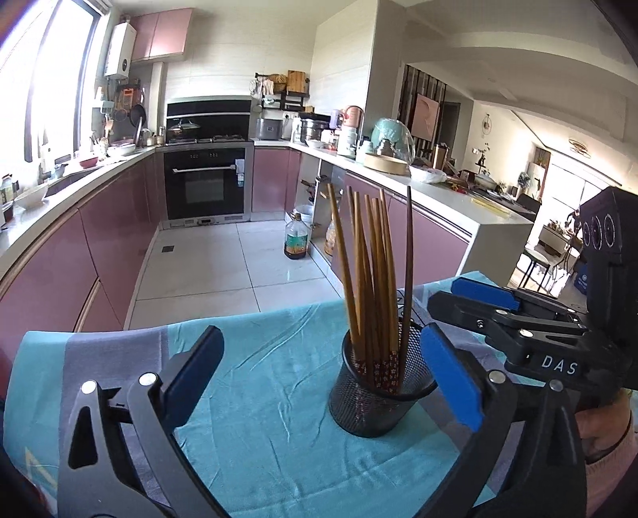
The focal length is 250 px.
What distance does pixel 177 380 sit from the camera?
0.220 ft

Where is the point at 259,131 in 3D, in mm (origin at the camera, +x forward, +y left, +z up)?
(2001, 566, 1160)

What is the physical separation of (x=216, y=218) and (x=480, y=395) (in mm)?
2343

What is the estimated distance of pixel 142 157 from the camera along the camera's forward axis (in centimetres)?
128.3

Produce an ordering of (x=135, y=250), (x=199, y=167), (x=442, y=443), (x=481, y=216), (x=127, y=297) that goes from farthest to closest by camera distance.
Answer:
(x=199, y=167) → (x=135, y=250) → (x=127, y=297) → (x=481, y=216) → (x=442, y=443)

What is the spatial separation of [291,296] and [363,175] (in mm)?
805

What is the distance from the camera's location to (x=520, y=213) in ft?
4.877

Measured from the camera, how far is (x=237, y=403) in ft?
0.667

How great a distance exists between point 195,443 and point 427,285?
1.416ft

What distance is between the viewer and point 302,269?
5.646 feet

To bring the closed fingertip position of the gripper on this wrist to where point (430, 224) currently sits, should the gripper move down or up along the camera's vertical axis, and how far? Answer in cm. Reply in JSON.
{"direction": "up", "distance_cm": 14.9}

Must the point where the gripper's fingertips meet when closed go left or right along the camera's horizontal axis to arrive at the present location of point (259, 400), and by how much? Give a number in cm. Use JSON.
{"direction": "left", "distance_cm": 6.1}

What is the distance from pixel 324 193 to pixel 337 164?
0.359 meters

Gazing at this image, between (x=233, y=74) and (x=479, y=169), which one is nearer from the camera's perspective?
(x=233, y=74)

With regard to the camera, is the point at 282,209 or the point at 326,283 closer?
the point at 326,283

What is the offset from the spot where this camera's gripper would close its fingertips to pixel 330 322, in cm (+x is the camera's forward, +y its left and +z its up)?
(19.0, -1.4, -5.3)

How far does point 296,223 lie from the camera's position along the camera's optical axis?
1733mm

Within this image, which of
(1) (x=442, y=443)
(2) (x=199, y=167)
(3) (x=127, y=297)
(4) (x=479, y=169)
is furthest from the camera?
(4) (x=479, y=169)

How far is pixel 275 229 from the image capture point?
2201 mm

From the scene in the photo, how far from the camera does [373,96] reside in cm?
144.5

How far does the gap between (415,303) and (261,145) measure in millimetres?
2003

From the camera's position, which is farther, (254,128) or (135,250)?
(254,128)

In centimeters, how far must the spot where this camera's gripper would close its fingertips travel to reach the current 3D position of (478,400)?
9.0

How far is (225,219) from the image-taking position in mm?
2173

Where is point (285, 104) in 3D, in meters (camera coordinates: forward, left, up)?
(2.253, 0.377, 1.640)

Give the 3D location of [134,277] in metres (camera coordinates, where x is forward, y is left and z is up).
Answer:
(1.160, 1.123, -0.120)

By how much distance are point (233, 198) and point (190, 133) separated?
29.65 inches
